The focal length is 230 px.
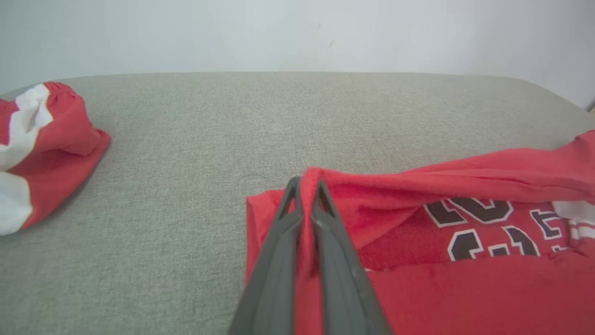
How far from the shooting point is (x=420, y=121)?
27.6 centimetres

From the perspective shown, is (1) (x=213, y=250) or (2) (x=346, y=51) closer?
(1) (x=213, y=250)

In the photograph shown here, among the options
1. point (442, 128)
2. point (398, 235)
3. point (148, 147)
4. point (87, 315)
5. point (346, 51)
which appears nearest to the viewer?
point (87, 315)

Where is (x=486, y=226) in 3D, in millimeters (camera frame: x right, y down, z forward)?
(155, 41, 178)

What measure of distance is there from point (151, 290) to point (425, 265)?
17.6cm

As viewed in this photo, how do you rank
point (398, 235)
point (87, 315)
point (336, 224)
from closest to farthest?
point (336, 224)
point (87, 315)
point (398, 235)

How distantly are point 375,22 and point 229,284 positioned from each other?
60.8 cm

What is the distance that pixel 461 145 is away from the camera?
9.85 inches

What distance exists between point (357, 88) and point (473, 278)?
273 millimetres

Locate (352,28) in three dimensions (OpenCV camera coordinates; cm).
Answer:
(12.5, -34.3, 50.9)

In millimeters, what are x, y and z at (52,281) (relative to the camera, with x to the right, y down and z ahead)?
(-149, 63, 126)

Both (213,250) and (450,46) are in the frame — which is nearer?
(213,250)

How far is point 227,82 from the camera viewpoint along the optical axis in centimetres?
31.5

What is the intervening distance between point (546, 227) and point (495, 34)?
0.682 metres

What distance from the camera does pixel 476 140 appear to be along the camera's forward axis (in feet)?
0.861

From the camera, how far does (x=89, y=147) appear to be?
172 mm

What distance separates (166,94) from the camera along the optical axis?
275mm

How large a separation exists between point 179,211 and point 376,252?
0.471 ft

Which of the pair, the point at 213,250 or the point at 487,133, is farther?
the point at 487,133

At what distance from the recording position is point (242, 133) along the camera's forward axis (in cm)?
22.5

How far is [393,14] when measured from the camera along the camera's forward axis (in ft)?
1.658

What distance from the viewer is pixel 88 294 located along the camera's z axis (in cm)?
12.4

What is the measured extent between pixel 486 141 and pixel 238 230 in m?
0.299
